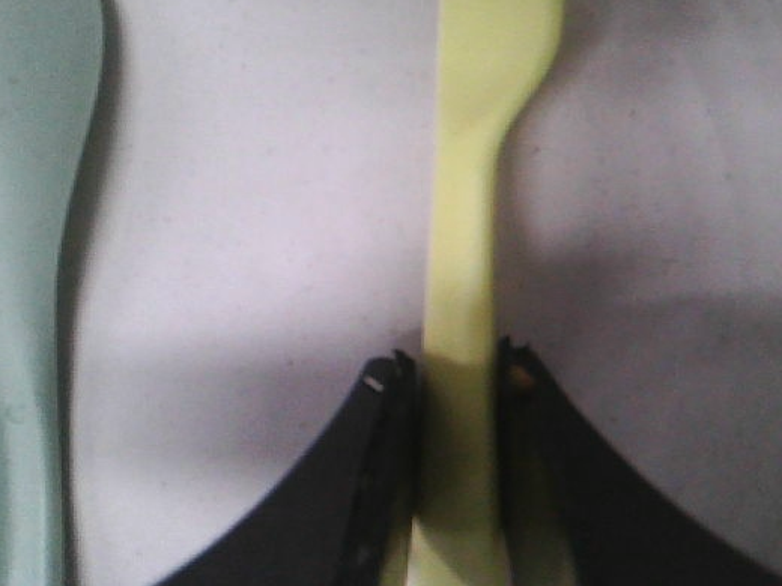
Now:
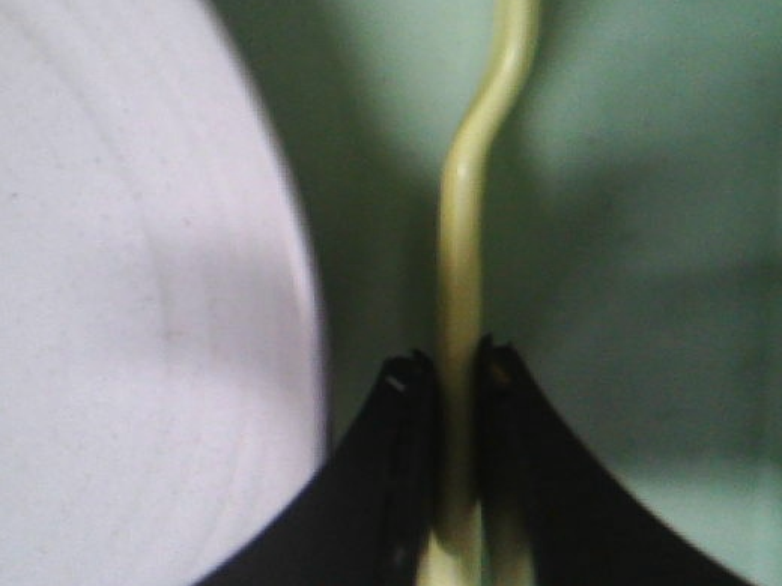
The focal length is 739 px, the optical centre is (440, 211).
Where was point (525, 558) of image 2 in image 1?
on the gripper
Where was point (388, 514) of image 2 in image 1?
on the gripper
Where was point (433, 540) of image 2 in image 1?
on the gripper
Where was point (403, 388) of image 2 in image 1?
on the gripper
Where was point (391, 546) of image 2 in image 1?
on the gripper
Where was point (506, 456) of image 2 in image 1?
on the gripper
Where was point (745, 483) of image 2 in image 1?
out of view
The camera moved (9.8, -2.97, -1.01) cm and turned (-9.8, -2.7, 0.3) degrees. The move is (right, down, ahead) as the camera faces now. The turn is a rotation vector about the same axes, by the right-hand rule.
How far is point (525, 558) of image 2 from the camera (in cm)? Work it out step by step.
Match in image 1: it moves with the camera, so can't triangulate
Depth: about 6.4 cm
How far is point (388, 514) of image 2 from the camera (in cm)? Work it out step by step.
Match in image 1: it moves with the camera, so can't triangulate
Depth: about 7.3 cm
